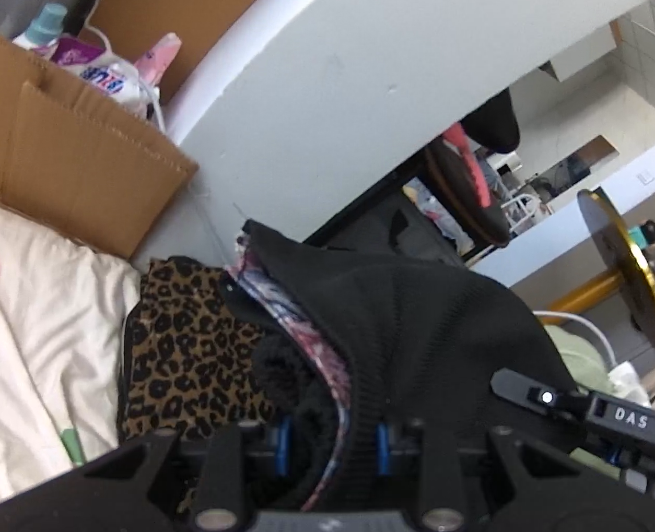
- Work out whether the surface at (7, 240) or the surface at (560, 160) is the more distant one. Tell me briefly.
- The surface at (560, 160).
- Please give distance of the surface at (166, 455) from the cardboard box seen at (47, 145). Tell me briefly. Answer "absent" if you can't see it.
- 17.8 inches
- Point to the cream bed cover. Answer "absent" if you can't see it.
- (10, 312)
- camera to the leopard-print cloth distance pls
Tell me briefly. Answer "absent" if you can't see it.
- Roughly 16.3 inches from the viewpoint.
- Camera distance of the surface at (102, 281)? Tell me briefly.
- Somewhere near 17.3 inches.
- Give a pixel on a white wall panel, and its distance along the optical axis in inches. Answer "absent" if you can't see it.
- (334, 61), 16.2 inches
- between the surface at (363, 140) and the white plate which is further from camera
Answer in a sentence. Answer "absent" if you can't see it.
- absent
